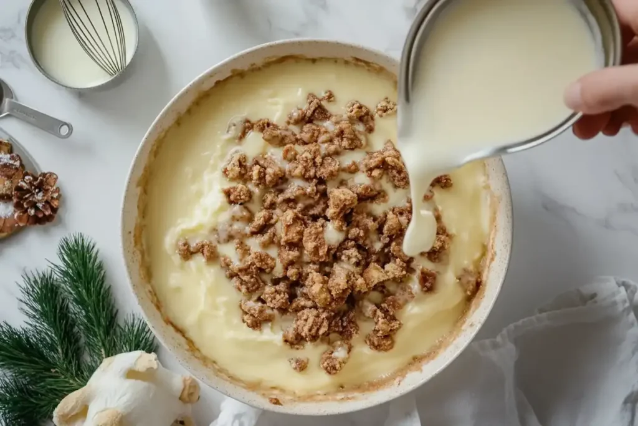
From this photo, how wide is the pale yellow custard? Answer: Looks like 24.2 centimeters.
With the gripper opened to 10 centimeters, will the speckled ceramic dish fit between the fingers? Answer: no
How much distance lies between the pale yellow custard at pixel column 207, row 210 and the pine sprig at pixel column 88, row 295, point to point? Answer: Somewhere around 12.7 centimeters.
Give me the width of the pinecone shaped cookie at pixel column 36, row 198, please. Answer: Looks like 3.7 centimeters.
